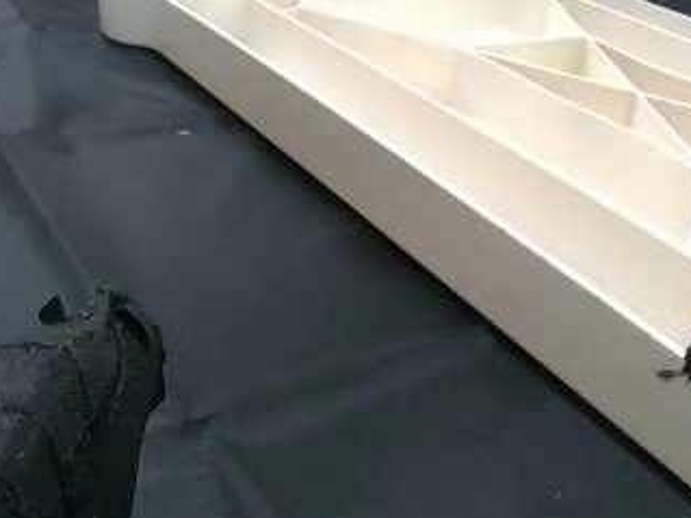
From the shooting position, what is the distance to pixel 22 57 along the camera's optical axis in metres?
0.452

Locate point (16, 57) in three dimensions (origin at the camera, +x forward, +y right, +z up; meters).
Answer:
(0.451, -0.167, 0.103)

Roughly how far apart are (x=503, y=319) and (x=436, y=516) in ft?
0.295

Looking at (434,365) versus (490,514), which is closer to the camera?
(490,514)

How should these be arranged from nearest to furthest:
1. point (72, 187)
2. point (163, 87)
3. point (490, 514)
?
point (490, 514) → point (72, 187) → point (163, 87)

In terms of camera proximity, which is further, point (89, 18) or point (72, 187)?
point (89, 18)

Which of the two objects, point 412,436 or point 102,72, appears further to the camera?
point 102,72

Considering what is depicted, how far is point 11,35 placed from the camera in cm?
47.9

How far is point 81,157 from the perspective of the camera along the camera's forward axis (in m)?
0.366

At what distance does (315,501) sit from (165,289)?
0.341 ft

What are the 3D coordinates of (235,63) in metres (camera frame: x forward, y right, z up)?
(0.420, -0.052, 0.093)

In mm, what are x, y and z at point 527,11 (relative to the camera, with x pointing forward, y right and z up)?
(611, 128, 174)

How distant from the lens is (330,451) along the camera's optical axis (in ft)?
0.774

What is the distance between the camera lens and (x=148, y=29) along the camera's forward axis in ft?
1.620

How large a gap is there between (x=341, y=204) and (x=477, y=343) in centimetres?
9.7

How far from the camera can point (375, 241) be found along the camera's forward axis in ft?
1.101

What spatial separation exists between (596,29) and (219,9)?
26.3cm

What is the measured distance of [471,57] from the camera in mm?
443

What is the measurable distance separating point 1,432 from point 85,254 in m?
0.244

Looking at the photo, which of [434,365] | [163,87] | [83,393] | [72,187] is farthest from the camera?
[163,87]

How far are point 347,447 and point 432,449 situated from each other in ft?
0.076

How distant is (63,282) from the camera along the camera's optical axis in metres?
0.291

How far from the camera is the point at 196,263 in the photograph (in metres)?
0.309
